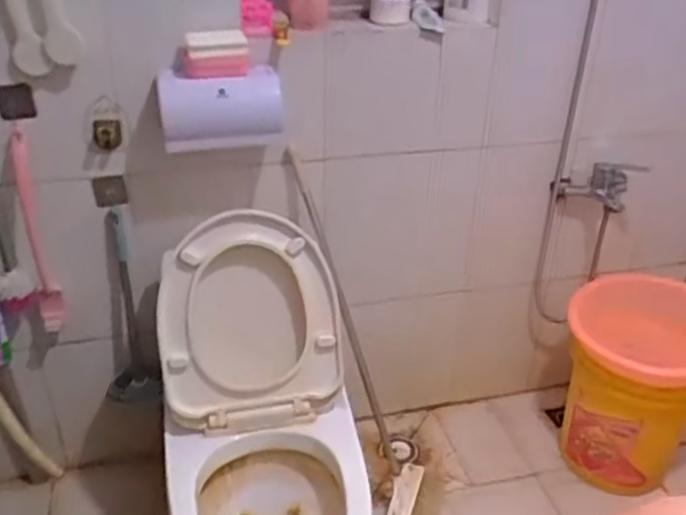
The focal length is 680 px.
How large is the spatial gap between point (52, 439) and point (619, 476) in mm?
1288

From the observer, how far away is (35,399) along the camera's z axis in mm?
1498

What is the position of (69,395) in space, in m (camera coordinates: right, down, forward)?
(-0.604, 0.306, 1.506)

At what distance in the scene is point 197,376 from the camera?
1.194 metres

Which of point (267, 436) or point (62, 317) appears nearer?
point (267, 436)

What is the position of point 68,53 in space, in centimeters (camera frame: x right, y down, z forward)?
(-46.4, -34.5, 115.5)

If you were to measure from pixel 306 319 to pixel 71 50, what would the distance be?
613 millimetres

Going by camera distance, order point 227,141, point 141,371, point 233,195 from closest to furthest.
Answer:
point 227,141, point 233,195, point 141,371

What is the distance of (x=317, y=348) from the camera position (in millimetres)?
1259

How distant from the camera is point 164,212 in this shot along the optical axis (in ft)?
4.411

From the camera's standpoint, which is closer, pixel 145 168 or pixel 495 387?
pixel 145 168

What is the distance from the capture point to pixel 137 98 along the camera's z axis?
3.967ft

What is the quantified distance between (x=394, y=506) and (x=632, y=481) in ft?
1.802

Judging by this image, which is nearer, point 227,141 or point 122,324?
point 227,141

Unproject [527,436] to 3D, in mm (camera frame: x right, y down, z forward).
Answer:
(458, 443, 1688)

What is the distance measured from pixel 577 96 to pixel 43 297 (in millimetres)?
1130

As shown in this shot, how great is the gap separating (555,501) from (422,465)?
1.027 feet

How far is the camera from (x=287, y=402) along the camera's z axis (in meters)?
1.262

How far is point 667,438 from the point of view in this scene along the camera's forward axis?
1463mm

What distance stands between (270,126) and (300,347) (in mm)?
414

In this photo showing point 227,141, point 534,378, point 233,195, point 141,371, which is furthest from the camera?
point 534,378

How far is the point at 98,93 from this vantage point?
47.17 inches

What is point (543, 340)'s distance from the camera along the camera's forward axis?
172.2 centimetres
